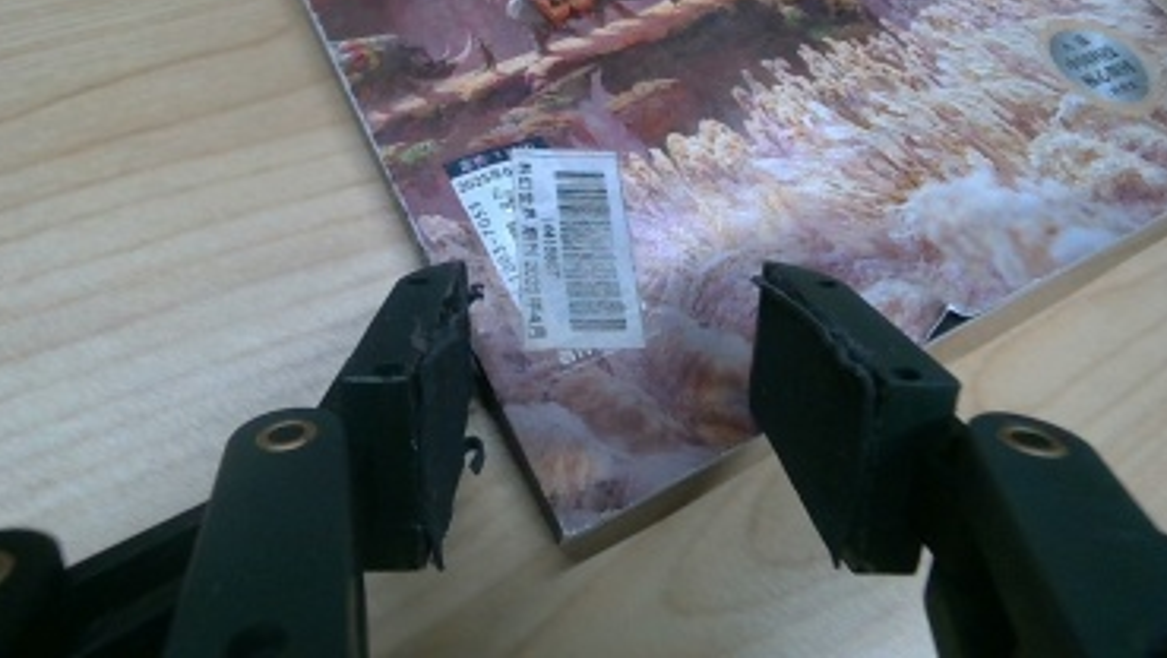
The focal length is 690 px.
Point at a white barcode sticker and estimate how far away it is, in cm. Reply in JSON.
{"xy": [589, 251], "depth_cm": 10.9}
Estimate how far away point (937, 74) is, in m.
0.153
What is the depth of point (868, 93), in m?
0.145
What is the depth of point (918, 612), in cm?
10.6
